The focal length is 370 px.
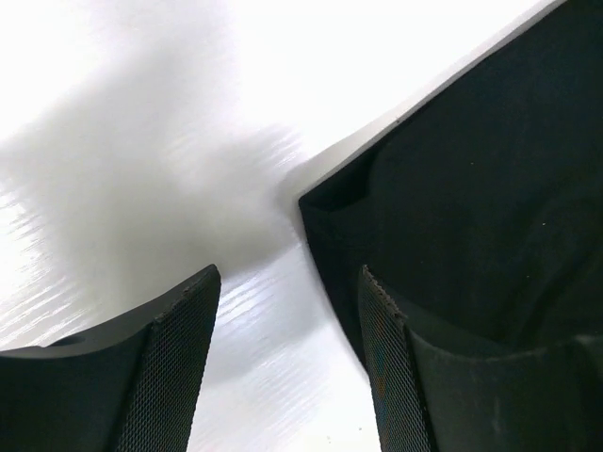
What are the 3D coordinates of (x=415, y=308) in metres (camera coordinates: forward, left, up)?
(0.100, -0.031, -0.021)

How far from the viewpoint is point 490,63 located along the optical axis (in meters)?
0.193

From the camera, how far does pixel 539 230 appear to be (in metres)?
0.248

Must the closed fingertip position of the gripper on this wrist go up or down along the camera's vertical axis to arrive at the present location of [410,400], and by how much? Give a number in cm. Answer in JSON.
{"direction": "down", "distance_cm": 1.8}

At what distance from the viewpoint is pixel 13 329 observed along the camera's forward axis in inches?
4.90

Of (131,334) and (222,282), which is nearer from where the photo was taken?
(131,334)

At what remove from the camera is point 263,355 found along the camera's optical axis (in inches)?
6.83

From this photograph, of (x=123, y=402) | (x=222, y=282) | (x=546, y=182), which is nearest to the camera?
(x=123, y=402)

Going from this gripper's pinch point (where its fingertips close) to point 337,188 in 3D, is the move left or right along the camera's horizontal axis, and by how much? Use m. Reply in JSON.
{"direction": "right", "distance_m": 0.023}

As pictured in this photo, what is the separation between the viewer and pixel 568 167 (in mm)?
247

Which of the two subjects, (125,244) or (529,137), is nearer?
(125,244)

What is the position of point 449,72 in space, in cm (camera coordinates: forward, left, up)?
(18.3, -7.4, 7.8)

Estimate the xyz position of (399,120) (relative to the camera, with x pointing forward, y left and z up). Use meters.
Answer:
(0.176, -0.046, 0.052)

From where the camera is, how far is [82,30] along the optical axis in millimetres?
113

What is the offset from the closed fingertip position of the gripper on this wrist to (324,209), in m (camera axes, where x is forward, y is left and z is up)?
(0.019, -0.017, 0.026)

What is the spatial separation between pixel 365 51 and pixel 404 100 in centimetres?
3.1

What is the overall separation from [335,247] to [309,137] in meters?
0.053

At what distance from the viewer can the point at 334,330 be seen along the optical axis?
189 mm

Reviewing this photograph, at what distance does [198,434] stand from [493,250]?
0.643 ft

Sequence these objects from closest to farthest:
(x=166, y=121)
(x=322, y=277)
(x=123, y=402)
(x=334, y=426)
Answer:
(x=123, y=402), (x=166, y=121), (x=322, y=277), (x=334, y=426)

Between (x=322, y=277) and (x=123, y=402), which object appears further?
(x=322, y=277)

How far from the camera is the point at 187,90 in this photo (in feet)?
0.429

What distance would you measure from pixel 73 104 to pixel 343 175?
107 mm

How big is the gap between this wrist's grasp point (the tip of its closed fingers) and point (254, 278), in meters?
0.019

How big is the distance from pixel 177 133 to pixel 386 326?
0.318 feet

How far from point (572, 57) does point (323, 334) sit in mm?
221

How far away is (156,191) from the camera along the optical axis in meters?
0.135
